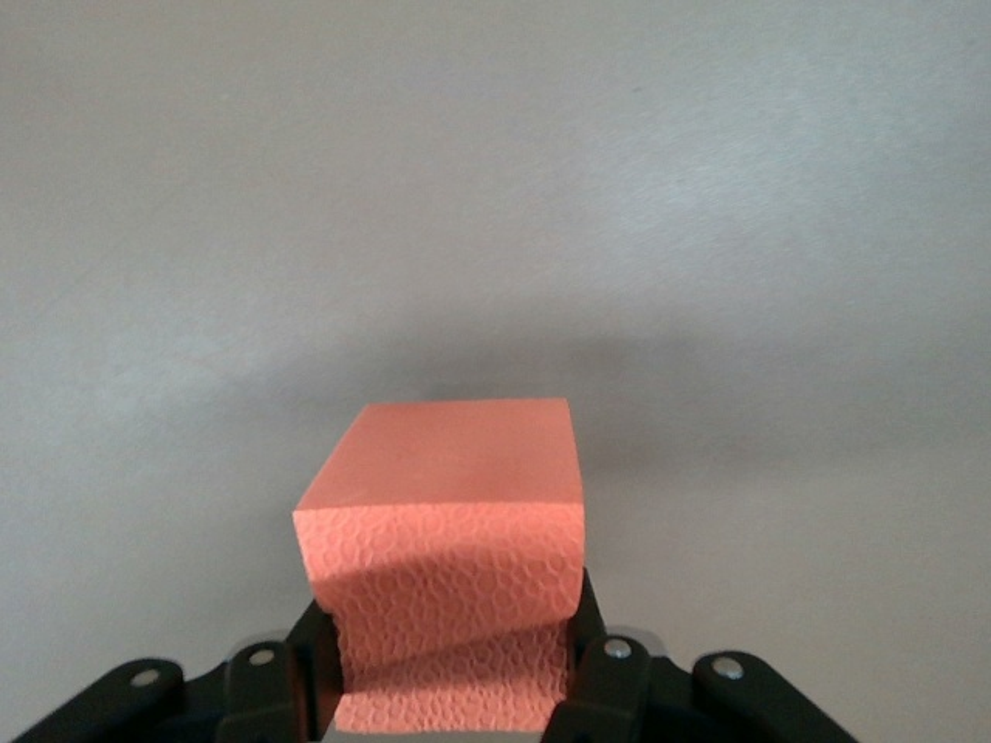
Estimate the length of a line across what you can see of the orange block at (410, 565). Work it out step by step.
Physical size ≈ 5.6 cm
Opposite edges: (306, 567), (583, 564)
Size in pixels = √((583 - 306)² + (567 - 564)²) = 277 px
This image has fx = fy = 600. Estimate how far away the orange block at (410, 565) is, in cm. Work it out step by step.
Distance = focal length × physical size / size in pixels = 600 × 5.6 / 277 = 12.1 cm
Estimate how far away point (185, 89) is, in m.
0.26
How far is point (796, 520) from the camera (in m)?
0.25
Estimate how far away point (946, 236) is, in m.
0.23
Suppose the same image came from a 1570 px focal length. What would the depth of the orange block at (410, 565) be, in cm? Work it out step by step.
Distance = focal length × physical size / size in pixels = 1570 × 5.6 / 277 = 31.7 cm
